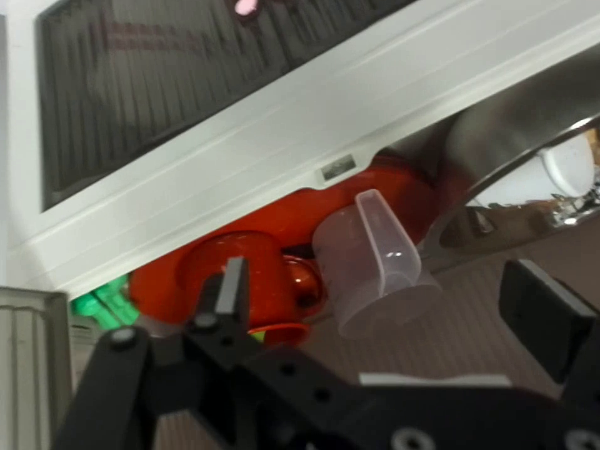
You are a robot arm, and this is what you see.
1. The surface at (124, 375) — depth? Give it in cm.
9.4 centimeters
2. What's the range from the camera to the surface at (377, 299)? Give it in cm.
31.1 centimeters
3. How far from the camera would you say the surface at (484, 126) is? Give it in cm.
27.0 centimeters
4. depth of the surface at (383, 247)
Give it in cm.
30.5 centimeters
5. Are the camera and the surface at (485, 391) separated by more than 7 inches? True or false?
false
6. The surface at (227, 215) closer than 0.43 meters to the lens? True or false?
true
